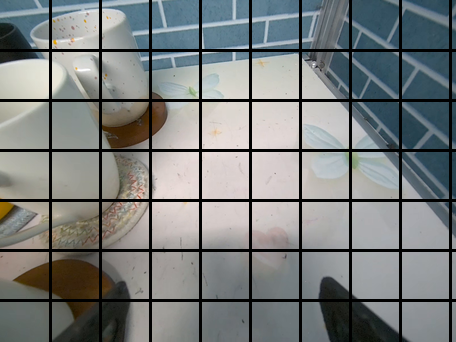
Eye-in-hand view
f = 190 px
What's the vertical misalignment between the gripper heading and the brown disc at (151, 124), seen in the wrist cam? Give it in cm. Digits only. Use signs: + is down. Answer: -3.3
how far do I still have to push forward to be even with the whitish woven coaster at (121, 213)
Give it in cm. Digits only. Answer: 8.7
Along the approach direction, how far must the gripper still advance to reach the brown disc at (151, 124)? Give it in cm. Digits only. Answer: 19.6
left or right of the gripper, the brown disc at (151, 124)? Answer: left
